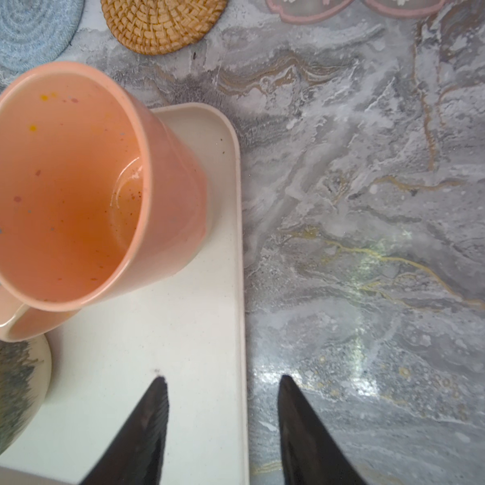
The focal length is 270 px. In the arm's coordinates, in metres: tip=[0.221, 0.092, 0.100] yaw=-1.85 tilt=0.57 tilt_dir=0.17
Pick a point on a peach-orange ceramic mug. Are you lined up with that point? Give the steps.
Peach-orange ceramic mug: pixel (90, 184)
Where the gripper would land: (254, 322)
Offset right in the image ≈ -0.098 m
Offset up in the image ≈ 0.084 m
Image right, in the arm's axes = (cos(yaw), sin(yaw)) = (cos(-1.85), sin(-1.85)) = (-0.276, -0.961)
Image up, in the arm's axes = (-sin(yaw), cos(yaw)) = (0.961, -0.276)
Move = offset right × image right + offset up × image up = -0.098 × (-0.276, -0.961) + 0.084 × (0.961, -0.276) = (0.108, 0.071) m
Target = tip + move = (0.221, 0.092) + (0.108, 0.071) = (0.329, 0.163) m
Distance to move = √(0.108² + 0.071²) = 0.129 m
Lined up (within 0.02 m)? 0.129 ≥ 0.02, so no
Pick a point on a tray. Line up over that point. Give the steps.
Tray: pixel (168, 330)
Where the gripper would land: (254, 322)
Offset right in the image ≈ -0.061 m
Offset up in the image ≈ -0.009 m
Image right, in the arm's axes = (cos(yaw), sin(yaw)) = (cos(-1.85), sin(-1.85)) = (-0.276, -0.961)
Image up, in the arm's axes = (-sin(yaw), cos(yaw)) = (0.961, -0.276)
Move = offset right × image right + offset up × image up = -0.061 × (-0.276, -0.961) + (-0.009) × (0.961, -0.276) = (0.008, 0.061) m
Target = tip + move = (0.221, 0.092) + (0.008, 0.061) = (0.229, 0.153) m
Distance to move = √(0.008² + 0.061²) = 0.062 m
Lined up before moving (within 0.02 m)? 0.062 ≥ 0.02, so no
